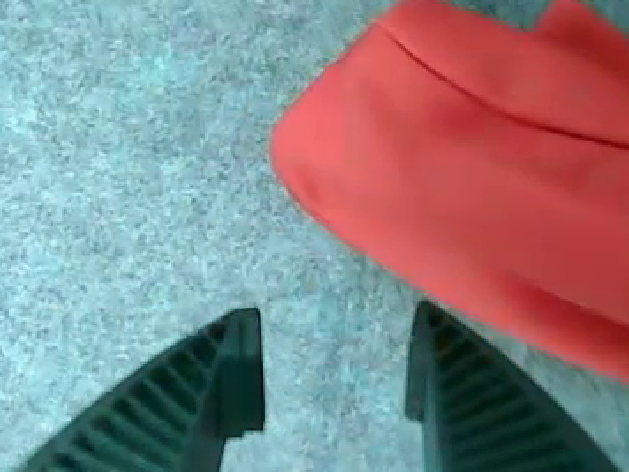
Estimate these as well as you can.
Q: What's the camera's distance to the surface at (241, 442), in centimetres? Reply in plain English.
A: Estimated at 24.8 cm.
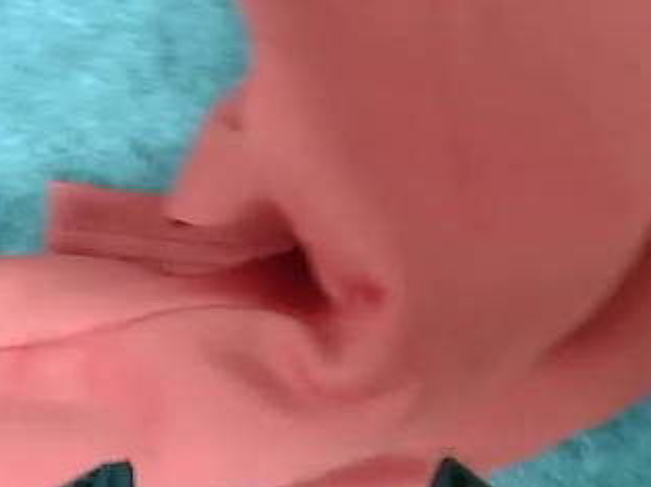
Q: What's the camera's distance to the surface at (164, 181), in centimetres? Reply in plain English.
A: Estimated at 23.7 cm.
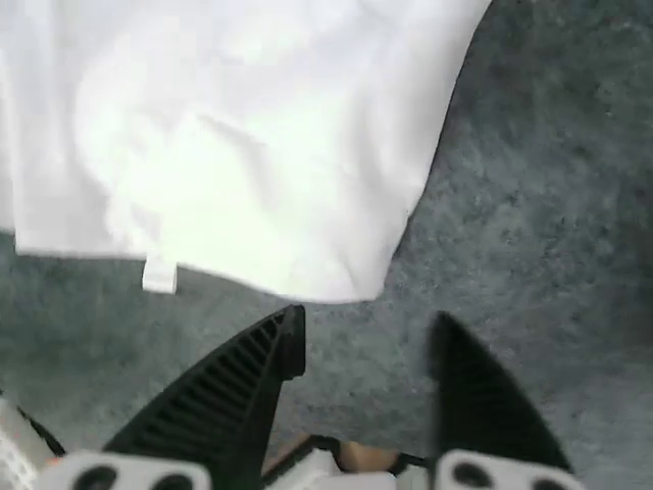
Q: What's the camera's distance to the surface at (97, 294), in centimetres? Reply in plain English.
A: Estimated at 22.3 cm.
